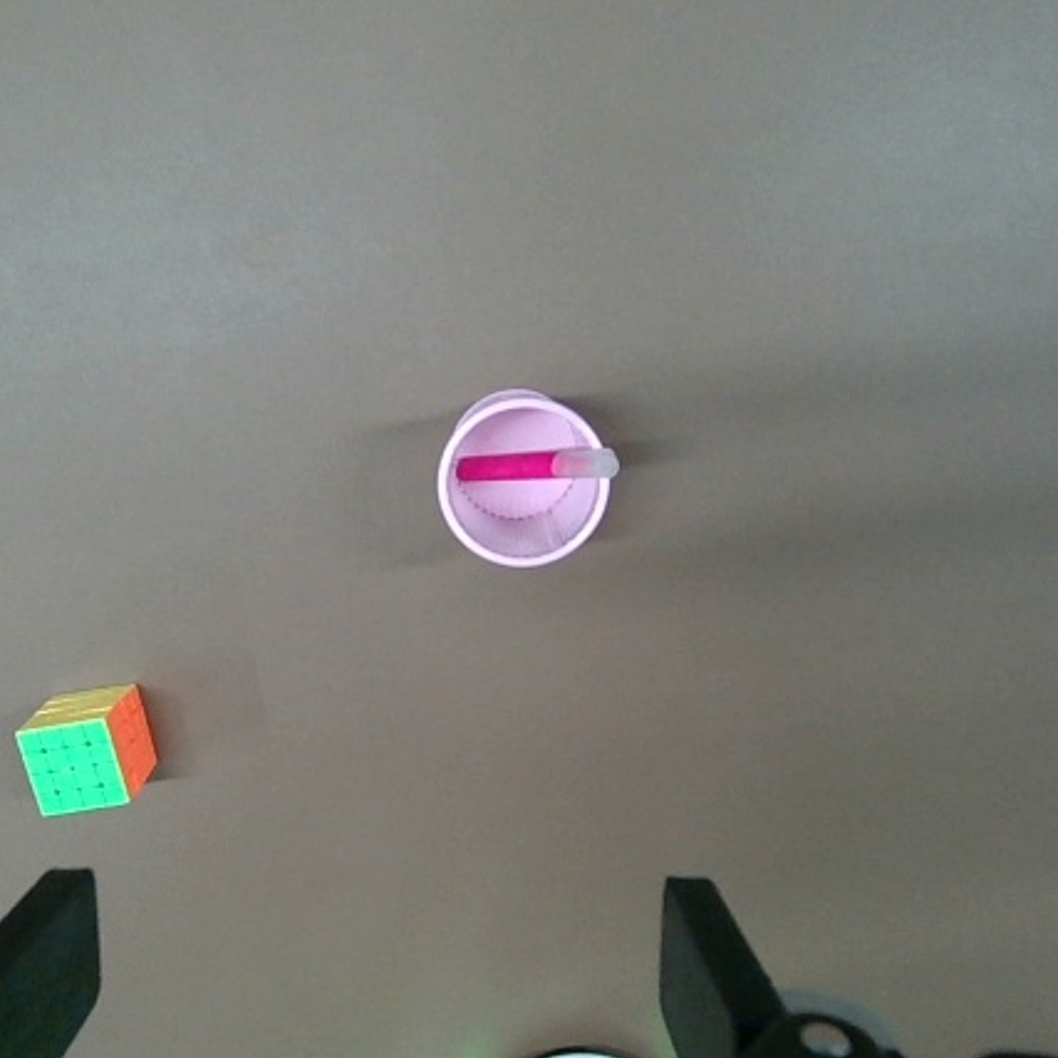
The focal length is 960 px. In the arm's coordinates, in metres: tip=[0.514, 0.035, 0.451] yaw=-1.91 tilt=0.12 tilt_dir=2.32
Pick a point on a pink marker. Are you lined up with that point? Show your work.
Pink marker: at (563, 462)
Spot straight below the gripper: (463, 531)
Offset right in the image ≈ 0.056 m
Offset up in the image ≈ 0.051 m
Image right, in the arm's axes = (cos(yaw), sin(yaw)) = (cos(-1.91), sin(-1.91)) = (-0.333, -0.943)
Image up, in the arm's axes = (-sin(yaw), cos(yaw)) = (0.943, -0.333)
Move = offset right * image right + offset up * image up = 0.056 * (-0.333, -0.943) + 0.051 * (0.943, -0.333) = (0.029, -0.070) m
Target = tip + move = (0.514, 0.035) + (0.029, -0.070) = (0.543, -0.035) m
Length of the move = sqrt(0.029^2 + (-0.070)^2) = 0.076 m
Lined up (within 0.02 m)? 0.076 >= 0.02, so no
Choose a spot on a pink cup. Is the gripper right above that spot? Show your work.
Pink cup: at (519, 524)
Spot straight below the gripper: (463, 531)
Offset right in the image ≈ 0.035 m
Offset up in the image ≈ 0.007 m
Image right, in the arm's axes = (cos(yaw), sin(yaw)) = (cos(-1.91), sin(-1.91)) = (-0.333, -0.943)
Image up, in the arm's axes = (-sin(yaw), cos(yaw)) = (0.943, -0.333)
Move = offset right * image right + offset up * image up = 0.035 * (-0.333, -0.943) + 0.007 * (0.943, -0.333) = (-0.005, -0.035) m
Target = tip + move = (0.514, 0.035) + (-0.005, -0.035) = (0.509, 0.000) m
Length of the move = sqrt((-0.005)^2 + (-0.035)^2) = 0.035 m
Lined up (within 0.02 m)? 0.035 >= 0.02, so no
